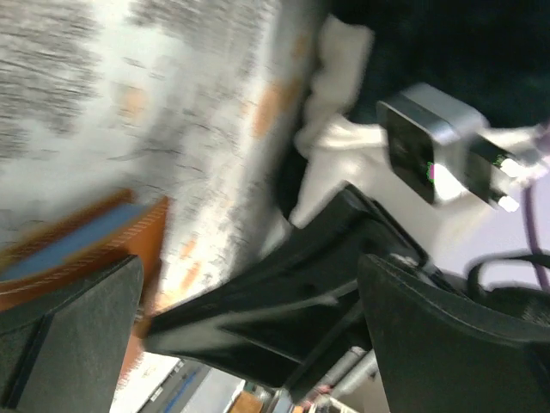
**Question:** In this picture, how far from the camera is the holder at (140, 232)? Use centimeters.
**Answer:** around 14.3 centimetres

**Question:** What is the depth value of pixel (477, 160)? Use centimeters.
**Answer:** around 14.8 centimetres

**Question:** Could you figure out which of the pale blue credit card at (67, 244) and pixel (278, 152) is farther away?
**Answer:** pixel (278, 152)

